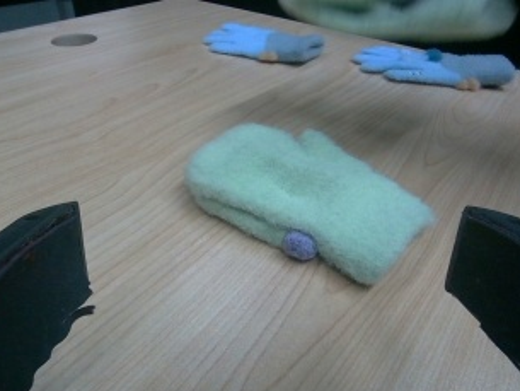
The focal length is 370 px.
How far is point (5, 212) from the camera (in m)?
0.187
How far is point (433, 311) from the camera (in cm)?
15.0
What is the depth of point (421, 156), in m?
0.243
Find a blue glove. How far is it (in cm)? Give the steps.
Location: (251, 41)
Edges: (207, 36), (320, 52)
Size in the image = √((320 - 207)² + (52 - 36)²) = 114 px
True size ≈ 12.5 cm
Distance = focal length · true size / size in the image = 370 · 12.5 / 114 = 40.6 cm
